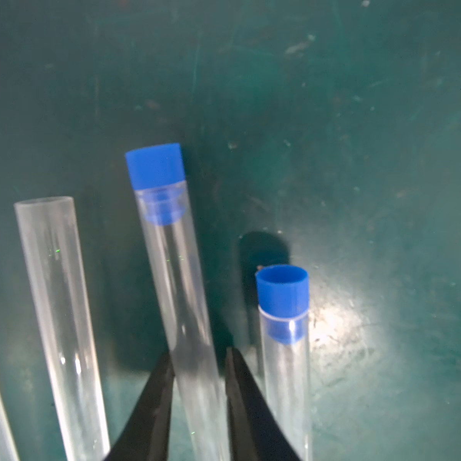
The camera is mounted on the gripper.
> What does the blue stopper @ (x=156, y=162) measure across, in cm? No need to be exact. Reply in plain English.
To fit around the blue stopper @ (x=156, y=162), the fingers should spread 1 cm.
